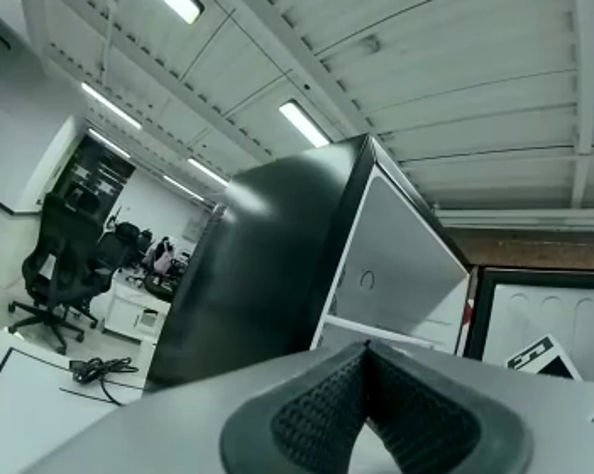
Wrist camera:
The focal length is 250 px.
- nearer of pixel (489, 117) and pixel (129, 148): pixel (489, 117)
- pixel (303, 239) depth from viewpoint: 23 centimeters
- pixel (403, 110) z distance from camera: 202 centimeters
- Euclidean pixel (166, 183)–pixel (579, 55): 620 centimeters
